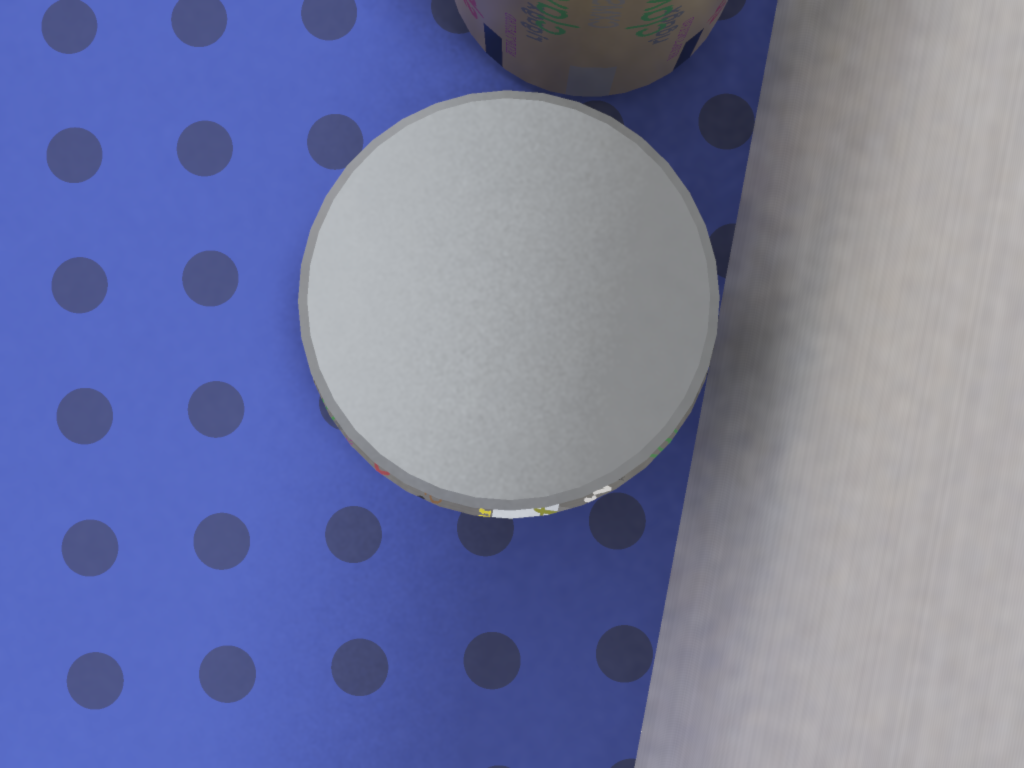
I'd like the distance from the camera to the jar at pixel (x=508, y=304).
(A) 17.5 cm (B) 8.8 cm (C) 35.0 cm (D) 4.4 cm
(A) 17.5 cm
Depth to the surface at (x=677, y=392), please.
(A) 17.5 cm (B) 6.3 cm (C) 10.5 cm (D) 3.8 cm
(A) 17.5 cm
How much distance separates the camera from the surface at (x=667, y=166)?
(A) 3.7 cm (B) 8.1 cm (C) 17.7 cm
(C) 17.7 cm
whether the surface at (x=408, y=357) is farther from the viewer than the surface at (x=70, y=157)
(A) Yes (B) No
(B) No
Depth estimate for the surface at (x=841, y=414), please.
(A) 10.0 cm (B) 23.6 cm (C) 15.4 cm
(C) 15.4 cm
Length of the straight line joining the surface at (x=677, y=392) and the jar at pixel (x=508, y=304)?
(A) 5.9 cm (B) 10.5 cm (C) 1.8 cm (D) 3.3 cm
(D) 3.3 cm
